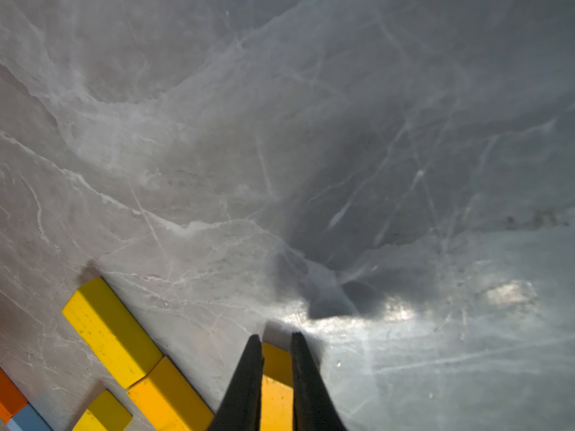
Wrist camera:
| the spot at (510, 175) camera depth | 7.1 centimetres |
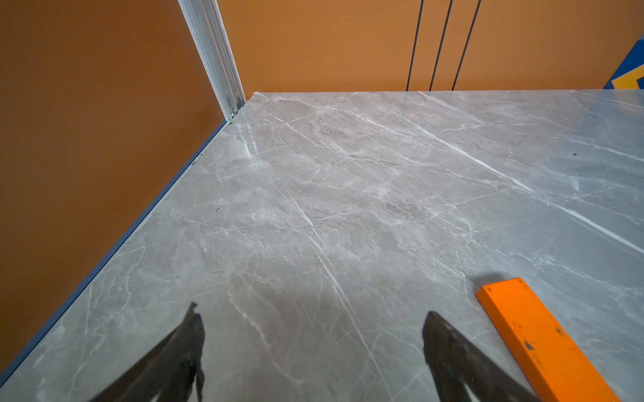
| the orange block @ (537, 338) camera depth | 13.1 centimetres |
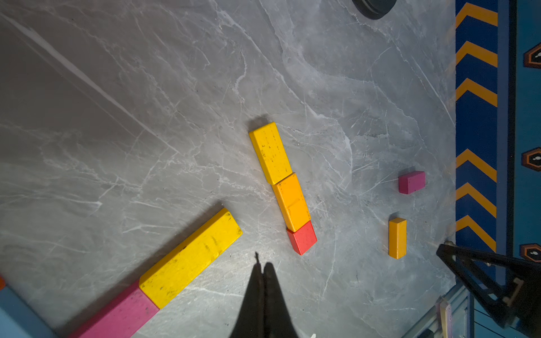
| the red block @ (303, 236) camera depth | 23.2 centimetres |
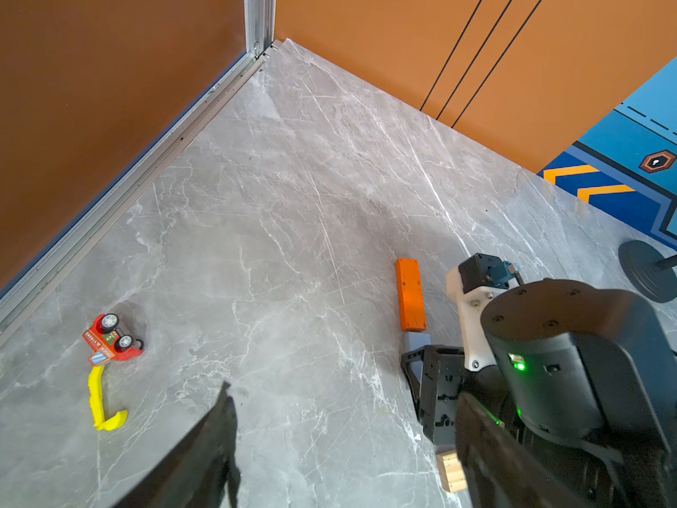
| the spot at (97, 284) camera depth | 29.6 centimetres |
